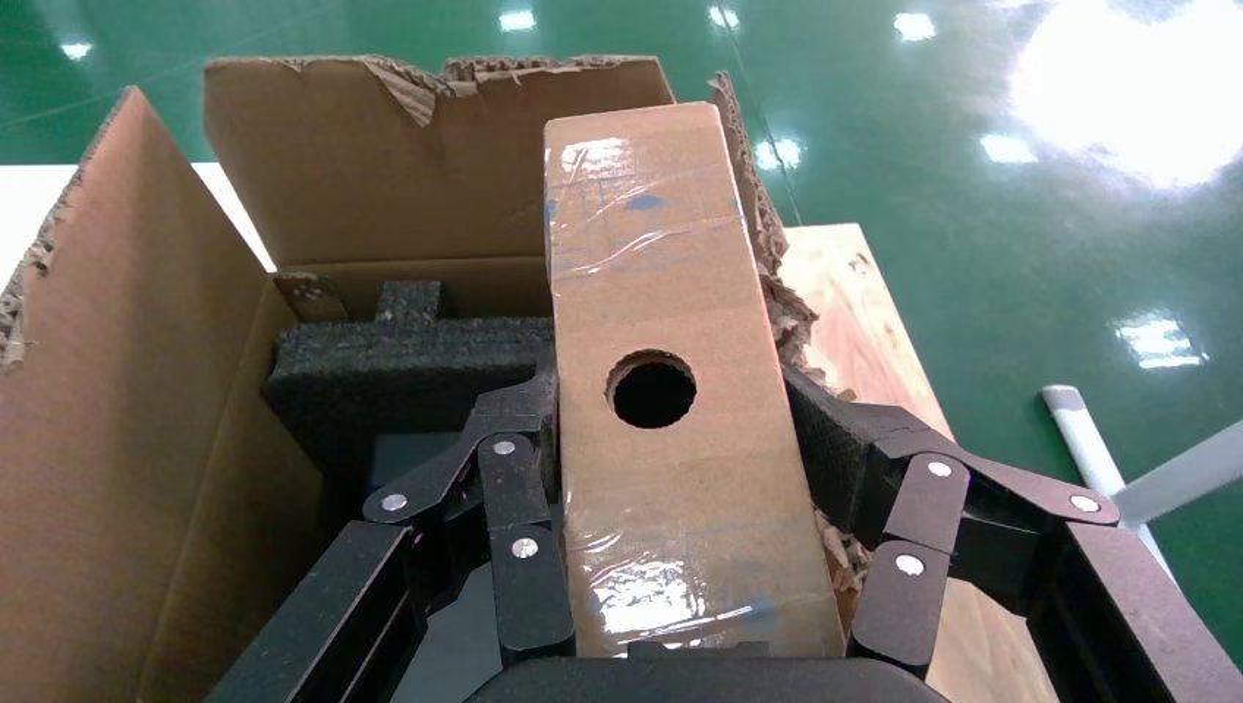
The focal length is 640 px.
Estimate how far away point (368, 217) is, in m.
0.41
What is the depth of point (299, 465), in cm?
46.8
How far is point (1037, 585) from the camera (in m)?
0.10
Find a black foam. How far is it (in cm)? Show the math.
Position in the image: (386, 377)
Edge pixels: (285, 424), (495, 318)
Apparent span = sqrt((495 - 285)^2 + (424 - 318)^2) = 235 px
True span ≈ 16.6 cm
Distance = focal length * true span / apparent span = 640 * 16.6 / 235 = 45.2 cm
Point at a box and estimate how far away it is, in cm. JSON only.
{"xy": [166, 535], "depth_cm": 32.0}
